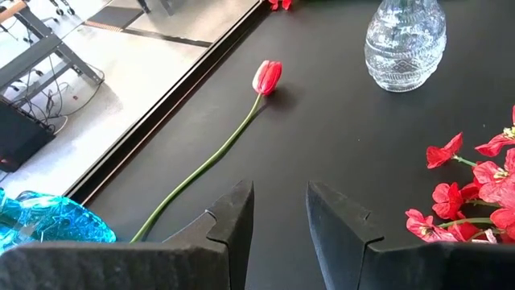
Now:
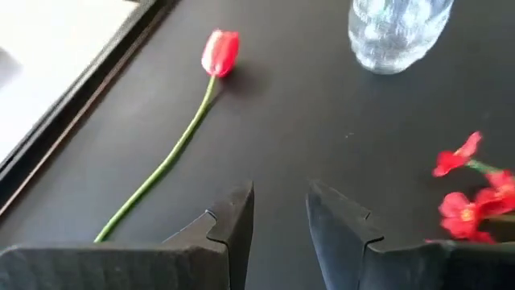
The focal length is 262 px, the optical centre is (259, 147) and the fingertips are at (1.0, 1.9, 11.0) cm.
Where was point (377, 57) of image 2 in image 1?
[389, 79]
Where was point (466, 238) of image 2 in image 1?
[450, 218]
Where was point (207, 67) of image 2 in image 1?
[255, 87]
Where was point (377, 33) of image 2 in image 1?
[386, 60]
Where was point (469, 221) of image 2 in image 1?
[454, 205]
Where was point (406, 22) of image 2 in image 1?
[410, 50]
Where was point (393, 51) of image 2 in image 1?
[402, 73]
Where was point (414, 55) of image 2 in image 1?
[421, 76]
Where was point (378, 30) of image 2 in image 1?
[386, 57]
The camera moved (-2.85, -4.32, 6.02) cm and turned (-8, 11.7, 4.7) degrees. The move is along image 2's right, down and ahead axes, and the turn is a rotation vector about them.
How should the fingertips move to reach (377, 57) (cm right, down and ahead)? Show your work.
Same point in image 1: (389, 79)
Lens distortion: small
With the camera's turn undone = (389, 79) rotated by (8, -11.7, -4.7) degrees = (325, 37)
Parallax in x = 325 - 377 = -52 px
Pixels from centre = 325 - 259 = 66 px
Depth = (focal length * move right - pixels from centre * move ahead) / parallax = (262 * (-2.85) - 66 * 6.02) / (-52) = (-746.7 - 397.32) / (-52) = -1144.02 / (-52) = 22.0 cm
Right of the camera ~ 10.0 cm
Down from the camera ~ -7.6 cm
From the fingertips = (right, down, depth) - fingertips = (10.0, -7.6, 22.0) - (1.0, 1.9, 11.0) = (9.0, -9.5, 11.0) cm
If I closed now, would that point be between the fingertips? no
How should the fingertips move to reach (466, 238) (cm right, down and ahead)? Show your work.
Same point in image 1: (450, 218)
Lens distortion: small
With the camera's turn undone = (450, 218) rotated by (8, -11.7, -4.7) degrees = (378, 163)
Parallax in x = 378 - 466 = -88 px
Pixels from centre = 378 - 259 = 119 px
Depth = (focal length * move right - pixels from centre * move ahead) / parallax = (262 * (-2.85) - 119 * 6.02) / (-88) = (-746.7 - 716.38) / (-88) = -1463.08 / (-88) = 16.6 cm
Right of the camera ~ 13.3 cm
Down from the camera ~ 5.8 cm
From the fingertips = (right, down, depth) - fingertips = (13.3, 5.8, 16.6) - (1.0, 1.9, 11.0) = (12.3, 3.9, 5.6) cm
If I closed now, would that point be between the fingertips? no
